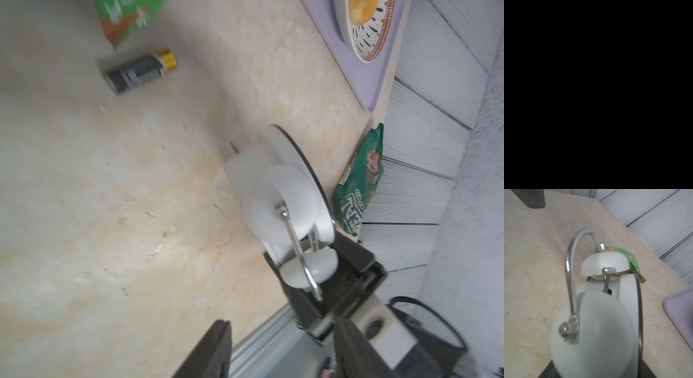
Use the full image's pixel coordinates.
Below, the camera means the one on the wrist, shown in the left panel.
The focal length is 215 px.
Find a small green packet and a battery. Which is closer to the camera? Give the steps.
Small green packet: at (124, 20), depth ≈ 11.5 cm
Battery: at (138, 72), depth ≈ 14.7 cm
Compare the depths: 11.5 < 14.7
Closer to the camera: small green packet
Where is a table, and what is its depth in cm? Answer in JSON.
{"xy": [78, 216], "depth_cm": 15.1}
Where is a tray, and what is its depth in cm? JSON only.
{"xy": [364, 83], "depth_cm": 44.0}
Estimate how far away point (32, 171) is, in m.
0.13
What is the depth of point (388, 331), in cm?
14.6
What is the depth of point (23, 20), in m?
0.11
